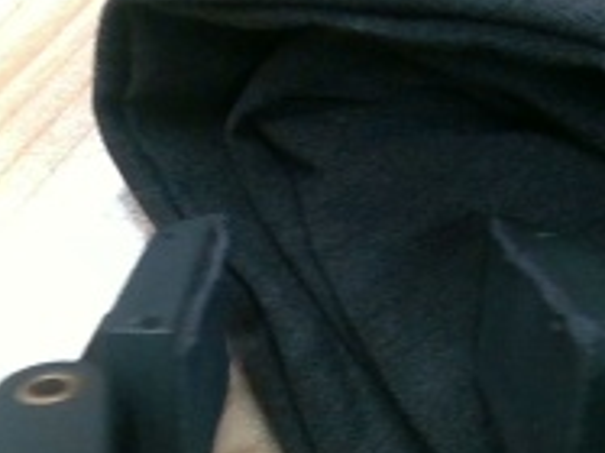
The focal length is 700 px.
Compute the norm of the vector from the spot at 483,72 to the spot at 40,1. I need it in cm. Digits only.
9
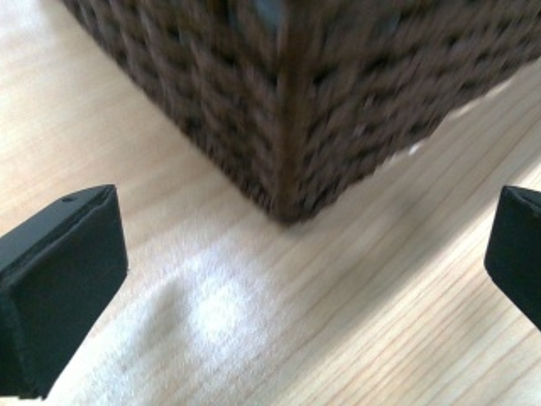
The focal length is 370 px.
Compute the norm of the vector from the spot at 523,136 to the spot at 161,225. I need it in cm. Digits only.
15
